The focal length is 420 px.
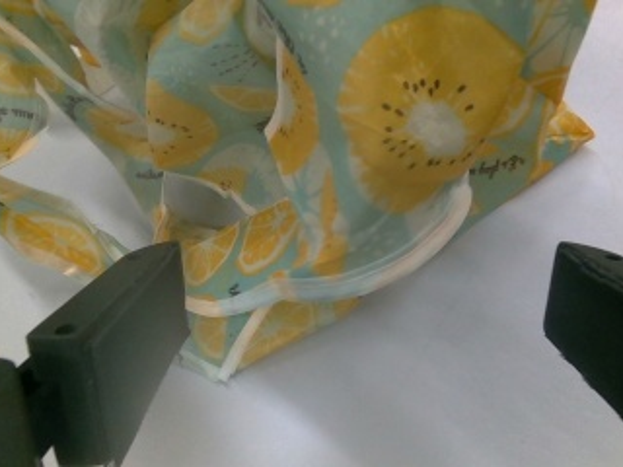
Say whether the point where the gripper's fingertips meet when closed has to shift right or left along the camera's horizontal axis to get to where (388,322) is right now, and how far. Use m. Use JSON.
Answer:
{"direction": "right", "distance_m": 0.026}

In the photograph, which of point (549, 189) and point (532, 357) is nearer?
point (532, 357)

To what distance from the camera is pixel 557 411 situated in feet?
0.60

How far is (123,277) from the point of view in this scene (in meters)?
0.08

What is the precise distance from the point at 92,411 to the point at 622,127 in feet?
1.01

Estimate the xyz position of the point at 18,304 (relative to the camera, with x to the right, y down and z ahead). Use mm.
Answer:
(-167, 41, 245)

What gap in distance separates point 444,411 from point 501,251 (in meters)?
0.09

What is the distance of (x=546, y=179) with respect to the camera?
0.24 meters

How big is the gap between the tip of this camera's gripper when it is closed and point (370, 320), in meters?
0.11

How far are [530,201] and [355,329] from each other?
0.12 m

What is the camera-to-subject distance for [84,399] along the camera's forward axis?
6.1 cm

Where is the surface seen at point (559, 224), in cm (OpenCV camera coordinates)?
(13.6, -0.5, 22.6)

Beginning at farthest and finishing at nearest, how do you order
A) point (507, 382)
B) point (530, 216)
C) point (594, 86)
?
point (594, 86) > point (530, 216) > point (507, 382)

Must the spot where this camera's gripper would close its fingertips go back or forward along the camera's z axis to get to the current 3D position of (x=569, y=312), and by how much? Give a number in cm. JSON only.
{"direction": "back", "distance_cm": 3.3}

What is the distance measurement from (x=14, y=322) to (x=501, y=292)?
265mm

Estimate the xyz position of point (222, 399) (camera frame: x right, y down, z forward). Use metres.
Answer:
(-0.043, 0.080, 0.205)

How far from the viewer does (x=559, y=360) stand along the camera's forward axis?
19.2cm

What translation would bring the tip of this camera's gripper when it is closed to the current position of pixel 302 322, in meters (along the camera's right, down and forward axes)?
(-0.017, 0.033, 0.088)

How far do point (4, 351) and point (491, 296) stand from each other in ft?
0.85

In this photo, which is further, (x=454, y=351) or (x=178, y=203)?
(x=178, y=203)

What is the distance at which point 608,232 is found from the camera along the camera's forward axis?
221 millimetres

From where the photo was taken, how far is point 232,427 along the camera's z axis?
19.8cm

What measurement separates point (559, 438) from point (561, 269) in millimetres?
139

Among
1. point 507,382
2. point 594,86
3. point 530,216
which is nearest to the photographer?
point 507,382

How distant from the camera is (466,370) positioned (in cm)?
19.6

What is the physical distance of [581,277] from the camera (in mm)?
74

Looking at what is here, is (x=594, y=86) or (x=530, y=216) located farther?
(x=594, y=86)
